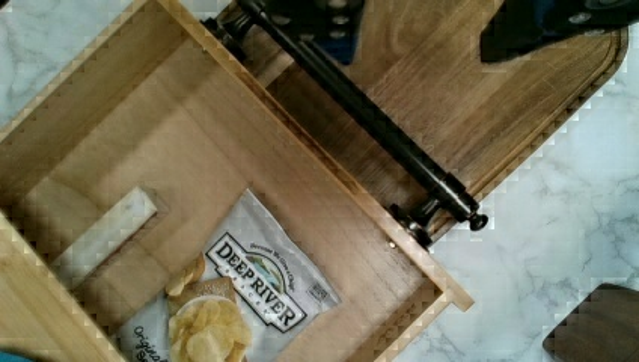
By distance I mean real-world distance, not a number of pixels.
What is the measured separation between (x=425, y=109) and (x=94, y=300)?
36.3cm

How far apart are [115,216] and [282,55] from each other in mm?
216

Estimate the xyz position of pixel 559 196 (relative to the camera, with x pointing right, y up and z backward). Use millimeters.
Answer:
(221, -20, -443)

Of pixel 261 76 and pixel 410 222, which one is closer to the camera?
pixel 410 222

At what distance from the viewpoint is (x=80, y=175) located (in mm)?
453

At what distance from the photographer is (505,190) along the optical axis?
448mm

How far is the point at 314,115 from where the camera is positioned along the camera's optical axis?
45.7cm

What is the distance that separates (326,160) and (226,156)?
5.01 inches

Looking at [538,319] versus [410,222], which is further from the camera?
[538,319]

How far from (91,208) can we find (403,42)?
343 millimetres

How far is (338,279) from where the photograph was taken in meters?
0.424

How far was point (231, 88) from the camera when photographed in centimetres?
45.0

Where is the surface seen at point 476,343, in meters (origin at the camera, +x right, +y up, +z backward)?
(0.141, -0.157, -0.438)

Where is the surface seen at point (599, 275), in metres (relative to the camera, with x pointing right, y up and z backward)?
(0.253, -0.092, -0.434)

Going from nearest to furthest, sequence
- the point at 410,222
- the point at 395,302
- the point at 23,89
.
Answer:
1. the point at 410,222
2. the point at 395,302
3. the point at 23,89

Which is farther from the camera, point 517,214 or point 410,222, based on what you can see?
point 517,214

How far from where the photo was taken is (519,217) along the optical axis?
44.5 centimetres

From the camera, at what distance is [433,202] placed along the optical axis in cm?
37.1

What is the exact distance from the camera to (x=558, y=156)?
44.6 cm

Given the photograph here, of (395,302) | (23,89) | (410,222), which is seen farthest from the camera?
(23,89)

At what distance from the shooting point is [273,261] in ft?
1.327

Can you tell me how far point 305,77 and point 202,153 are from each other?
123mm

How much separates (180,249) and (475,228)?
0.266m
